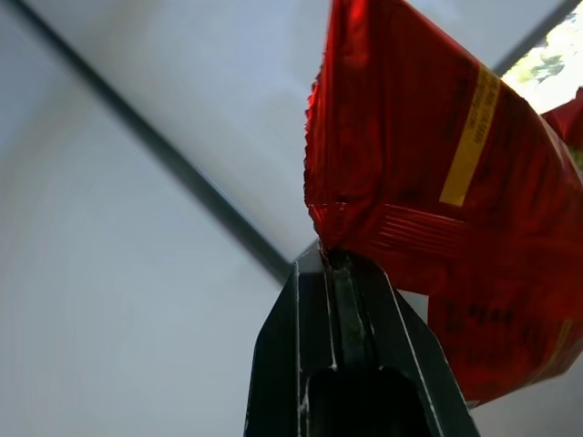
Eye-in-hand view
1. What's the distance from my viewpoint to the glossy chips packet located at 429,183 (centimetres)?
9.8 cm
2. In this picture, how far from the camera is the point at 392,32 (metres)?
0.080 m
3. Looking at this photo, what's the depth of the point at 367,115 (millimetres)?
83 mm
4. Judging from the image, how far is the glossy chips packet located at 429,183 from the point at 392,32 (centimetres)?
4.0 cm
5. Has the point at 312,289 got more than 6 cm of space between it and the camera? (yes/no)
yes
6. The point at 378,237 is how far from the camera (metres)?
0.094 m
